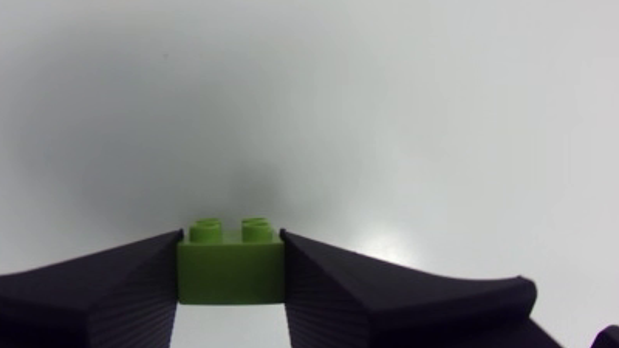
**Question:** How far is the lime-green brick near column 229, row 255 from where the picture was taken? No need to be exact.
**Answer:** It's 4 inches away.

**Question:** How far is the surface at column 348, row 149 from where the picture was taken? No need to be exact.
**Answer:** It's 6 inches away.

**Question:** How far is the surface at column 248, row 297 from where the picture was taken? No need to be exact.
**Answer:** It's 4 inches away.

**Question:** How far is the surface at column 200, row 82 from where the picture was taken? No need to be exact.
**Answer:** It's 6 inches away.

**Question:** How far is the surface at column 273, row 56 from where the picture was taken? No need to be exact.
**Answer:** It's 6 inches away.

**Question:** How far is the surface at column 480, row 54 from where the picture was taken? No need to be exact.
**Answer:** It's 7 inches away.

